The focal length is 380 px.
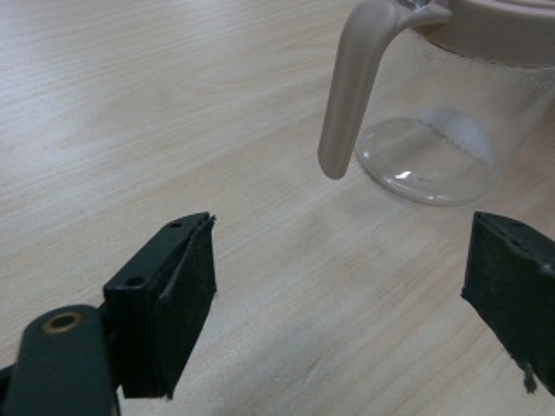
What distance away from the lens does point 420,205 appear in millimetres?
181

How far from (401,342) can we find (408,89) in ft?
0.321

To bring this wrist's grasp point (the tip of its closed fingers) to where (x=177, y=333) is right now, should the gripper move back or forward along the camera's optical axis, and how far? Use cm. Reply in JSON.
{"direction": "back", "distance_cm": 3.7}

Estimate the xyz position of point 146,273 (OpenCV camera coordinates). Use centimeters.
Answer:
(-2.3, 1.2, 6.9)

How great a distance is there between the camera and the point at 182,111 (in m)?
0.221

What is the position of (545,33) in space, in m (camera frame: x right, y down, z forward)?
(0.082, -0.054, 0.108)

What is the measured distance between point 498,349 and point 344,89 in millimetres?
113

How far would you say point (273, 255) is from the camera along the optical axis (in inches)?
6.33

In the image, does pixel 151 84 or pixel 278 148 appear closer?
pixel 278 148

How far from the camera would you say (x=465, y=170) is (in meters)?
0.163

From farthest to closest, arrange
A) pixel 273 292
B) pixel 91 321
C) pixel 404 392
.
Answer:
pixel 273 292, pixel 404 392, pixel 91 321

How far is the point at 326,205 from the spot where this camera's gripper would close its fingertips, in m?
0.068

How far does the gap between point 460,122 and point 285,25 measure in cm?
19.8

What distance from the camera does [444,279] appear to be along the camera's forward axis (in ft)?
0.505

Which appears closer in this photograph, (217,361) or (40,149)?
(217,361)

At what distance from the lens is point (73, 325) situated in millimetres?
65

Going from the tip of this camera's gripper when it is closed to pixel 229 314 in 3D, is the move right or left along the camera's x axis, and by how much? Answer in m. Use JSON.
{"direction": "left", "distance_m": 0.037}

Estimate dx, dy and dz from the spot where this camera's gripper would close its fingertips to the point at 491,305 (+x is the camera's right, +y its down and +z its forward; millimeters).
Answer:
(31, 16, -28)

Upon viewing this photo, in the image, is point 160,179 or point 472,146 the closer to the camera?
point 472,146

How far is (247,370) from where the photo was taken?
13.1 cm

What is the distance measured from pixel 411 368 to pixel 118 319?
10.6 centimetres

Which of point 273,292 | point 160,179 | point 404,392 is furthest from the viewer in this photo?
point 160,179

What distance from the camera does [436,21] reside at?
11.6cm

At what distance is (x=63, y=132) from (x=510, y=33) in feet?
0.679

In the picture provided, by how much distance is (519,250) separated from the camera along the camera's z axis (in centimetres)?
7.4

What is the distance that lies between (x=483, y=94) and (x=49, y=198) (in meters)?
0.187

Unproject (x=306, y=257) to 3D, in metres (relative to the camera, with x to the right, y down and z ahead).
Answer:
(0.013, 0.021, 0.160)
